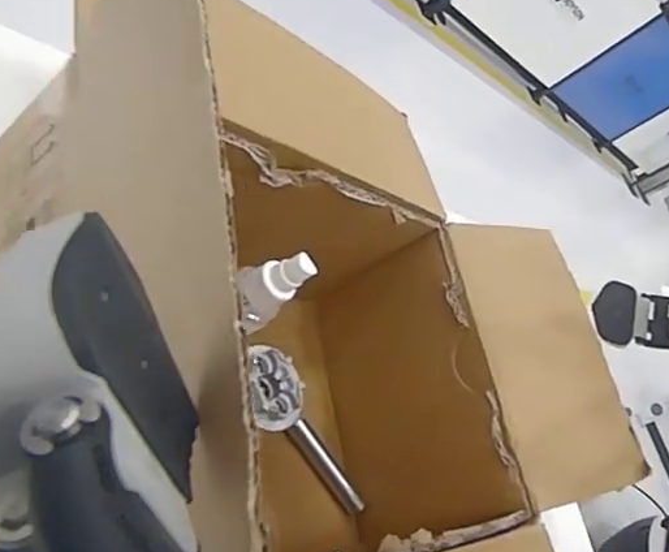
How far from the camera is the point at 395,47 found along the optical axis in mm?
2705

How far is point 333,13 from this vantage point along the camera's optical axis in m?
2.400

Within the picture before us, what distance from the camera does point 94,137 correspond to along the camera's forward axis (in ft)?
0.747

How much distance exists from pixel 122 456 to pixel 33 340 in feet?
0.066

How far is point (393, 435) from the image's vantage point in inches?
19.76

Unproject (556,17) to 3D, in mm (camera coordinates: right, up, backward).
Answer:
(1295, 1521, -3427)

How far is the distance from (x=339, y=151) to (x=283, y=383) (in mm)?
163

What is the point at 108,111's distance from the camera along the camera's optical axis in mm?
219

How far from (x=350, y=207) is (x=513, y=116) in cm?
345.4

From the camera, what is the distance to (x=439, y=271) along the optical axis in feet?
1.603

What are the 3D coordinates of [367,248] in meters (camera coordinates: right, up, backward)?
(0.028, 0.023, -0.511)

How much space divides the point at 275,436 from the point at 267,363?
8.9cm

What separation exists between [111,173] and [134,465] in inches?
5.59

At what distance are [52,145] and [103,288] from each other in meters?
0.190

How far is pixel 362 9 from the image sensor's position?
2.613 metres

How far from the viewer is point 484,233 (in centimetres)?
52.1

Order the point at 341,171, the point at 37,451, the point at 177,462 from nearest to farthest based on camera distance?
the point at 37,451
the point at 177,462
the point at 341,171

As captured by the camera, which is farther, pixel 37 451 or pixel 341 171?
pixel 341 171

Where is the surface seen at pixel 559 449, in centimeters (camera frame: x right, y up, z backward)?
(16.7, -13.0, -45.4)

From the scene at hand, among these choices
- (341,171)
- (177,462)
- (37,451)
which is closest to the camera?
(37,451)

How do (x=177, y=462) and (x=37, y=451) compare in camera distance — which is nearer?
(x=37, y=451)

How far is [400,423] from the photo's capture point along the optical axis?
1.638 ft
